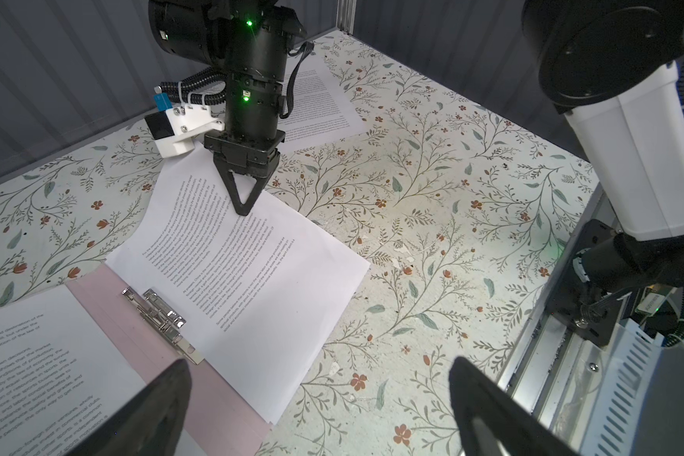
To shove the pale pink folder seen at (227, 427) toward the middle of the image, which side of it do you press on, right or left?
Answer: left
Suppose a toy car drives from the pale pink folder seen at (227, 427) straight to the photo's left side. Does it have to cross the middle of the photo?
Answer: no
